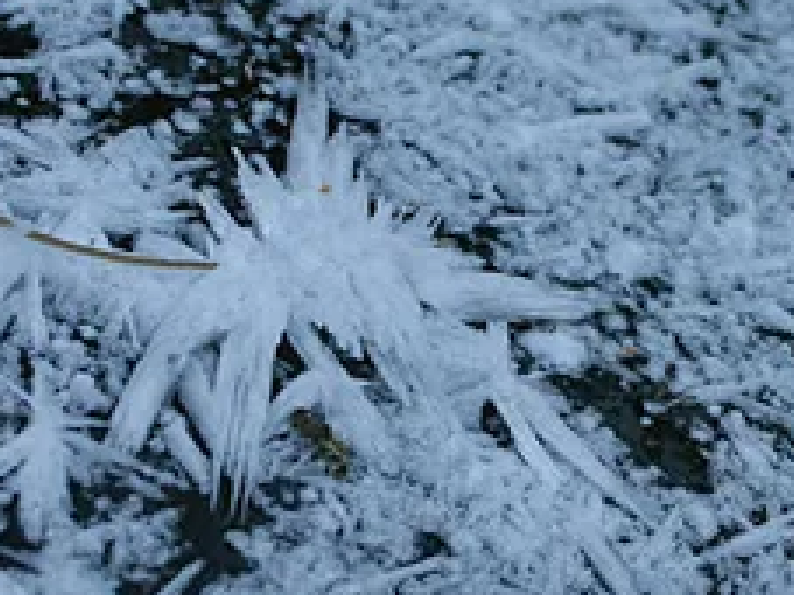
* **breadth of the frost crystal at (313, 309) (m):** 0.048
